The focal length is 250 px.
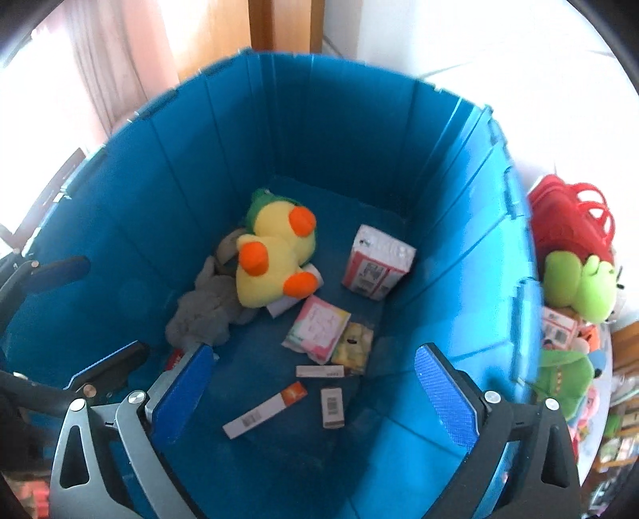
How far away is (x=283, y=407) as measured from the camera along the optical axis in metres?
0.316

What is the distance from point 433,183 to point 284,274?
0.283 m

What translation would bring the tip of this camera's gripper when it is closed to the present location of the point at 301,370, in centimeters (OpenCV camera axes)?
(-2.2, 10.7, 20.8)

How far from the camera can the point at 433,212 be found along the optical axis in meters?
0.317

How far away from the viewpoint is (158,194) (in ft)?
0.860

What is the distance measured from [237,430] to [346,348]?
0.210 metres

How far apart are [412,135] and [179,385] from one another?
16.32 inches

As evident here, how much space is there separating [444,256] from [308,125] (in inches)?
12.59

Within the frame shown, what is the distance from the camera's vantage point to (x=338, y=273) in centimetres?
42.5

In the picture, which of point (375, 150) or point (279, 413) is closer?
point (279, 413)

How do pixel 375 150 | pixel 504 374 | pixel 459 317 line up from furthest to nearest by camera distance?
pixel 375 150 > pixel 459 317 > pixel 504 374

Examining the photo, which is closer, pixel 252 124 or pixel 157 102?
pixel 157 102

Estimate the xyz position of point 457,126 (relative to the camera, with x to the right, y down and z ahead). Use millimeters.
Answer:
(207, -211, 272)

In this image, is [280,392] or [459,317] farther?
[280,392]

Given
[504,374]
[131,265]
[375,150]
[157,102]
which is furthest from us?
[375,150]

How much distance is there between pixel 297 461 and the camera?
28.9cm

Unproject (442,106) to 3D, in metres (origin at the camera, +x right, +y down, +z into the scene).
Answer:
(0.183, -0.237, 0.262)

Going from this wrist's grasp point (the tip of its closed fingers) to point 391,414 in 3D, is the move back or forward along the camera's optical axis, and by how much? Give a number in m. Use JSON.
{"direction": "forward", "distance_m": 0.070}

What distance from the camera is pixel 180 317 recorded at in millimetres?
320

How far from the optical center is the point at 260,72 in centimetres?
31.2

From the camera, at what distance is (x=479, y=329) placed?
135 millimetres

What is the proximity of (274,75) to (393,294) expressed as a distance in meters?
0.417

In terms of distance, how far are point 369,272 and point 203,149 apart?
30.3 centimetres

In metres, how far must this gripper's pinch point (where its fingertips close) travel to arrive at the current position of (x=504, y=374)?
0.106

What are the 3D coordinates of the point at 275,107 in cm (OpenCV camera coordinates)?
(-7.3, -29.6, 37.1)

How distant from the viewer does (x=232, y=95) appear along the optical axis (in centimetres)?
30.2

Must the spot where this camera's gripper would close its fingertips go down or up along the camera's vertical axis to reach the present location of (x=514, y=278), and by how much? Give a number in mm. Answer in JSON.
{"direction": "up", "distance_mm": 32}
